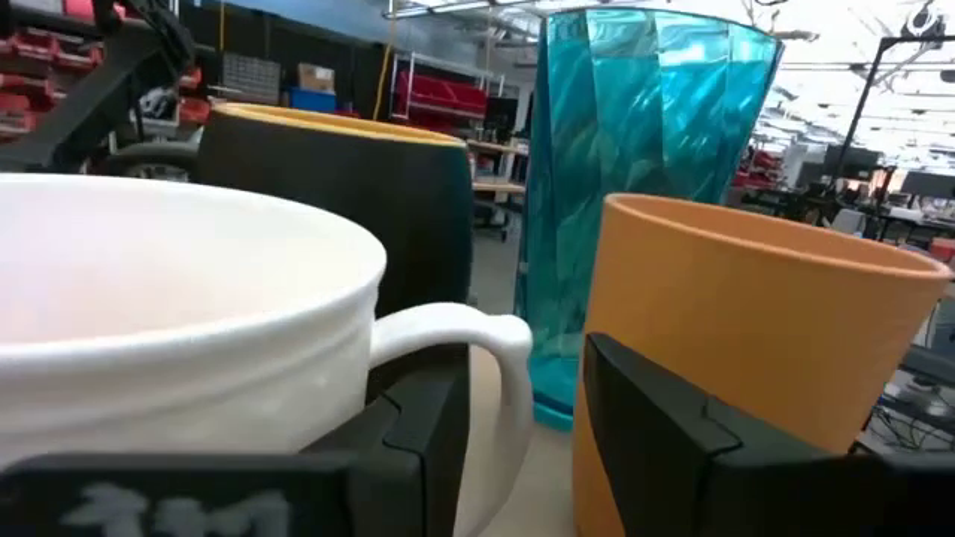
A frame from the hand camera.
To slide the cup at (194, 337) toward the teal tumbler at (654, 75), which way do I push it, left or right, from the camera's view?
right
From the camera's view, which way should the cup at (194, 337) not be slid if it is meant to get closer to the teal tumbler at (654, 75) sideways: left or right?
left
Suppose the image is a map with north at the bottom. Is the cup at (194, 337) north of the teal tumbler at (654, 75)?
yes
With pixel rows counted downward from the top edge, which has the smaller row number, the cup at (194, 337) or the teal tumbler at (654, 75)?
the teal tumbler
